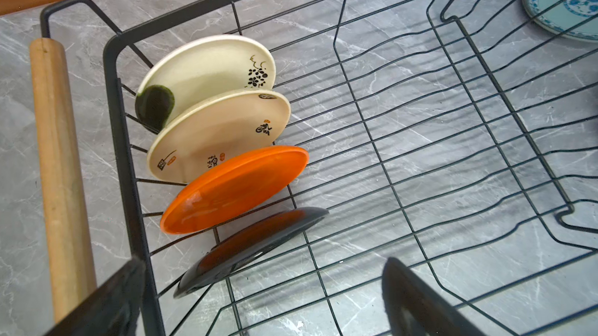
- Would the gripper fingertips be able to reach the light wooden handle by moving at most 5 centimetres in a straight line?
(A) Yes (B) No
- B
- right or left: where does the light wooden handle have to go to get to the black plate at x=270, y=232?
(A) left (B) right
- B
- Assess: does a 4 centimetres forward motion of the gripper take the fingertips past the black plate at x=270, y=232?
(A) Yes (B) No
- B
